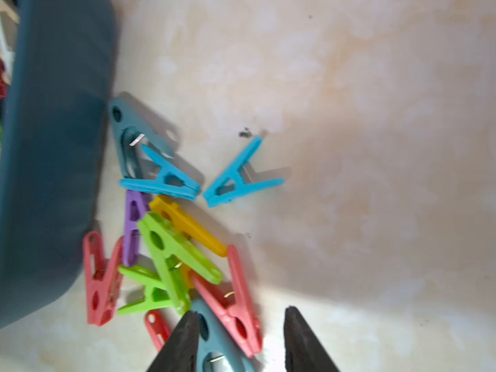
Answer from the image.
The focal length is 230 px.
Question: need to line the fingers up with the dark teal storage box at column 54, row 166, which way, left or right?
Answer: left

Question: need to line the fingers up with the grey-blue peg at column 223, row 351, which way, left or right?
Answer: left

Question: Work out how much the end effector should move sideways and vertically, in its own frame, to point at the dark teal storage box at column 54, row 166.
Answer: 10.1 cm left / 4.7 cm up

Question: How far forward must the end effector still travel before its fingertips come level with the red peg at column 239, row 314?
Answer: 2.4 cm

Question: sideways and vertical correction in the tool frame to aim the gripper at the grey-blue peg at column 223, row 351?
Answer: 1.2 cm left / 4.2 cm down

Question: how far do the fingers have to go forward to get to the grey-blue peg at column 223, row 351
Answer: 1.5 cm

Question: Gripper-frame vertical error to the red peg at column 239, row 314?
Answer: 2.5 cm down

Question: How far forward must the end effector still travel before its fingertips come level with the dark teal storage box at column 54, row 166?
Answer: 5.1 cm

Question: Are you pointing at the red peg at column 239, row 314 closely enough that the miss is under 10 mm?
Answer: no

